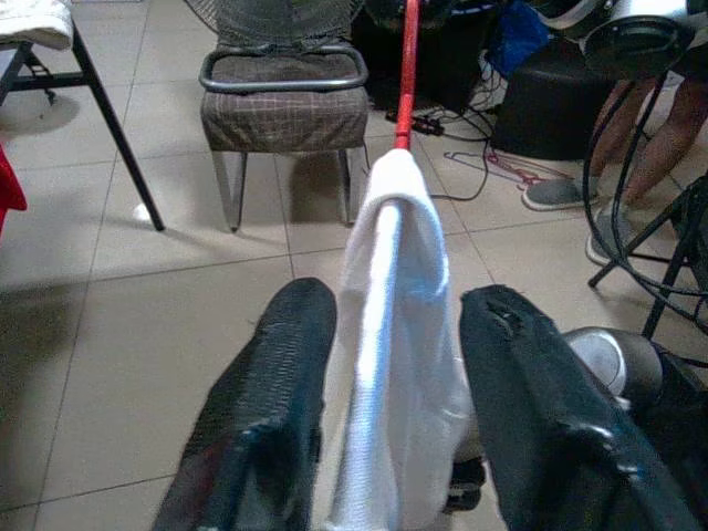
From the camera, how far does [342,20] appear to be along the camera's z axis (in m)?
1.186

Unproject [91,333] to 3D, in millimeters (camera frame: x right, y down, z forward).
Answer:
(-655, 173, 1118)

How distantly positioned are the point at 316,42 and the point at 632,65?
102.9cm

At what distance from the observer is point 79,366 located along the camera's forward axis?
3.483 ft

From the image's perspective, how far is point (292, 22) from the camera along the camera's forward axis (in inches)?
44.72

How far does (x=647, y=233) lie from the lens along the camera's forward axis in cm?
103.4

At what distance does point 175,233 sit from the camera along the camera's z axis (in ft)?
4.412

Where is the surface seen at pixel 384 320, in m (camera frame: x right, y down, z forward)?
(0.007, 0.013, 0.104)

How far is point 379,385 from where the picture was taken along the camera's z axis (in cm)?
9.1

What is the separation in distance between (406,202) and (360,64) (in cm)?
113.9

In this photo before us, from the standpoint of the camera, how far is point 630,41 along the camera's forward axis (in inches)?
12.54

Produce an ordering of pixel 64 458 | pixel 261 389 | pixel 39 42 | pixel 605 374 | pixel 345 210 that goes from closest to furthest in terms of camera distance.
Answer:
pixel 261 389 → pixel 605 374 → pixel 39 42 → pixel 64 458 → pixel 345 210

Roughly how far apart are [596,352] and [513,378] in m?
0.349

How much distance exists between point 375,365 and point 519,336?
0.031m

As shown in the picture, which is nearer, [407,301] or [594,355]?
[407,301]

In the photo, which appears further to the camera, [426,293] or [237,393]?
[426,293]

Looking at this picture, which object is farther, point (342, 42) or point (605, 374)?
point (342, 42)

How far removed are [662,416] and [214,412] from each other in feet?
1.261

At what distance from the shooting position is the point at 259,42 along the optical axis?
116.7 cm

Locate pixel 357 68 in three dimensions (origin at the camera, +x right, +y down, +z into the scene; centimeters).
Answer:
(0.7, -49.8, 114.4)

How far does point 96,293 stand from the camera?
46.98 inches

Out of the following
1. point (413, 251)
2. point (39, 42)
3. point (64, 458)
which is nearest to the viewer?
point (413, 251)

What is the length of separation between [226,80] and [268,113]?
0.136 metres
